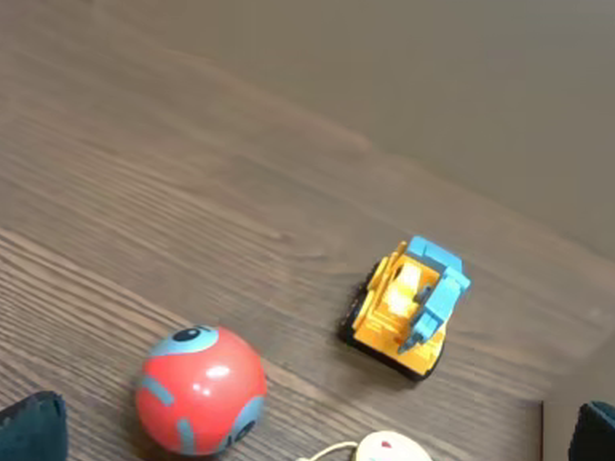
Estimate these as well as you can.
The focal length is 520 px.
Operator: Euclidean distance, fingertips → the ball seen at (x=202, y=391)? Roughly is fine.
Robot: 14 centimeters
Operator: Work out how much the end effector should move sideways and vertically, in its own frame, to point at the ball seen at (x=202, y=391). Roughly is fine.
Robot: left by 5 centimeters, then down by 8 centimeters
